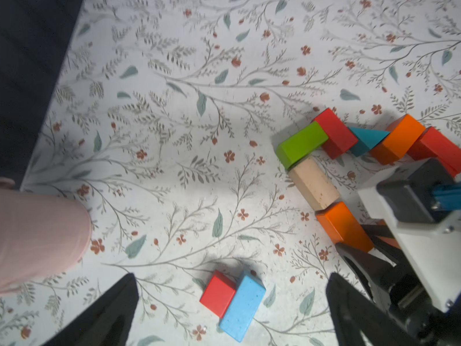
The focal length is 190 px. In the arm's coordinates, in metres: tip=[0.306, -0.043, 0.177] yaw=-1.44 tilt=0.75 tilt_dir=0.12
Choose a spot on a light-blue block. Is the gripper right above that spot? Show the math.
Light-blue block: at (241, 310)
Spot straight below the gripper: (230, 251)
Offset right in the image ~ 0.012 m
Offset up in the image ~ -0.054 m
Image right, in the arm's axes = (cos(yaw), sin(yaw)) = (cos(-1.44), sin(-1.44)) = (0.130, -0.991)
Image up, in the arm's axes = (-sin(yaw), cos(yaw)) = (0.991, 0.130)
Move = offset right * image right + offset up * image up = 0.012 * (0.130, -0.991) + (-0.054) * (0.991, 0.130) = (-0.052, -0.019) m
Goal = tip + move = (0.306, -0.043) + (-0.052, -0.019) = (0.254, -0.062) m
Length of the move = sqrt((-0.052)**2 + (-0.019)**2) = 0.055 m
Lined up (within 0.02 m)? 0.055 >= 0.02, so no
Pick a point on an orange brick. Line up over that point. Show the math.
Orange brick: at (343, 228)
Spot straight below the gripper: (230, 251)
Offset right in the image ~ 0.134 m
Offset up in the image ~ 0.026 m
Image right, in the arm's axes = (cos(yaw), sin(yaw)) = (cos(-1.44), sin(-1.44)) = (0.130, -0.991)
Image up, in the arm's axes = (-sin(yaw), cos(yaw)) = (0.991, 0.130)
Move = offset right * image right + offset up * image up = 0.134 * (0.130, -0.991) + 0.026 * (0.991, 0.130) = (0.043, -0.129) m
Goal = tip + move = (0.306, -0.043) + (0.043, -0.129) = (0.349, -0.172) m
Length of the move = sqrt(0.043**2 + (-0.129)**2) = 0.136 m
Lined up to begin with (within 0.02 m)? 0.136 >= 0.02, so no
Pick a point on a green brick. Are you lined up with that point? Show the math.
Green brick: at (310, 137)
Spot straight below the gripper: (230, 251)
Offset right in the image ~ 0.106 m
Offset up in the image ~ 0.133 m
Image right, in the arm's axes = (cos(yaw), sin(yaw)) = (cos(-1.44), sin(-1.44)) = (0.130, -0.991)
Image up, in the arm's axes = (-sin(yaw), cos(yaw)) = (0.991, 0.130)
Move = offset right * image right + offset up * image up = 0.106 * (0.130, -0.991) + 0.133 * (0.991, 0.130) = (0.146, -0.088) m
Goal = tip + move = (0.306, -0.043) + (0.146, -0.088) = (0.452, -0.131) m
Length of the move = sqrt(0.146**2 + (-0.088)**2) = 0.170 m
Lined up (within 0.02 m)? 0.170 >= 0.02, so no
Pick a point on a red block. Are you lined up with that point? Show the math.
Red block: at (341, 141)
Spot straight below the gripper: (230, 251)
Offset right in the image ~ 0.146 m
Offset up in the image ~ 0.130 m
Image right, in the arm's axes = (cos(yaw), sin(yaw)) = (cos(-1.44), sin(-1.44)) = (0.130, -0.991)
Image up, in the arm's axes = (-sin(yaw), cos(yaw)) = (0.991, 0.130)
Move = offset right * image right + offset up * image up = 0.146 * (0.130, -0.991) + 0.130 * (0.991, 0.130) = (0.148, -0.128) m
Goal = tip + move = (0.306, -0.043) + (0.148, -0.128) = (0.454, -0.171) m
Length of the move = sqrt(0.148**2 + (-0.128)**2) = 0.196 m
Lined up (within 0.02 m)? 0.196 >= 0.02, so no
